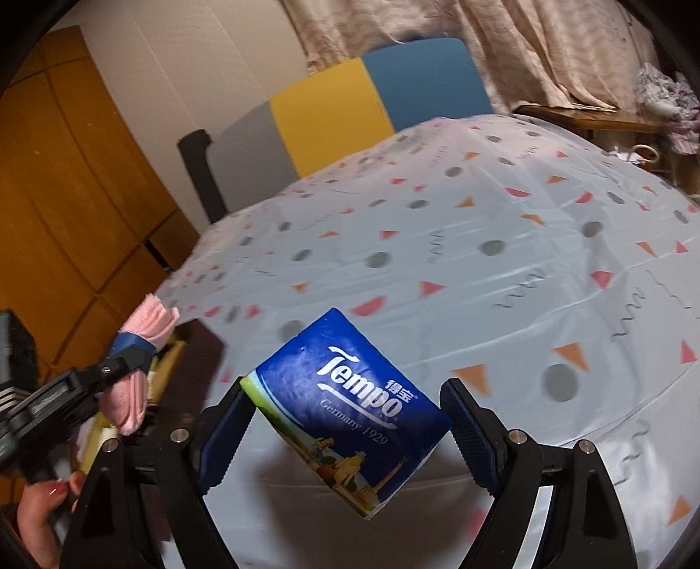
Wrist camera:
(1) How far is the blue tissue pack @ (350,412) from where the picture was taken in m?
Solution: around 0.091 m
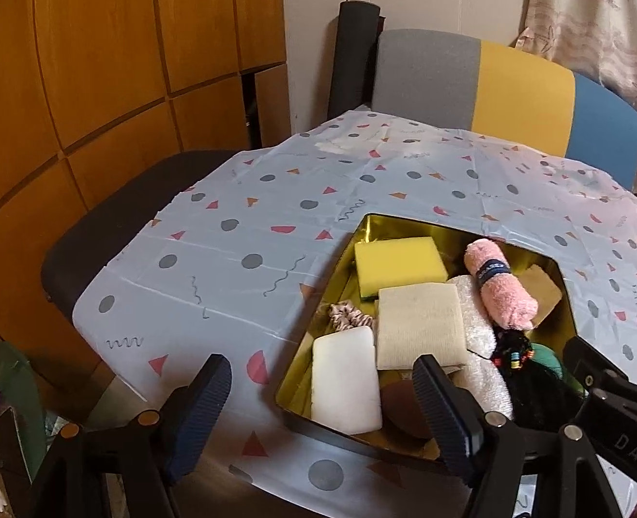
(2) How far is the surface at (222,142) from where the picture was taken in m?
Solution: around 1.048 m
